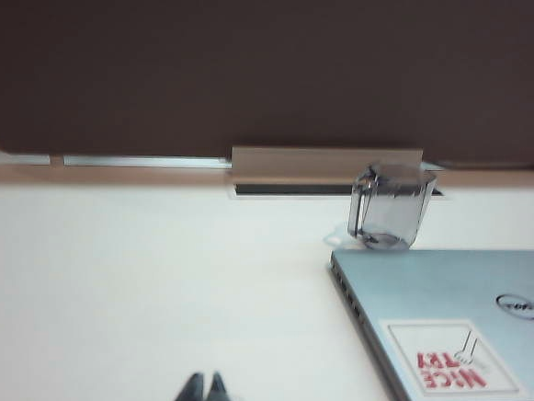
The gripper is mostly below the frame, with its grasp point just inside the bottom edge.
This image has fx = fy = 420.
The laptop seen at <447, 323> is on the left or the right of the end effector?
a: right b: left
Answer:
a: right
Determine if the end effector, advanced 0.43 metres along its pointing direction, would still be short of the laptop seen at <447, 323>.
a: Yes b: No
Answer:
b: No
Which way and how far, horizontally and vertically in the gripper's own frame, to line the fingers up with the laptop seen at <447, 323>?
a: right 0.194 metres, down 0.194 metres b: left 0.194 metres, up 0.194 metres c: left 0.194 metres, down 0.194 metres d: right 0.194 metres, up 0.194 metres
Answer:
a: right 0.194 metres, down 0.194 metres
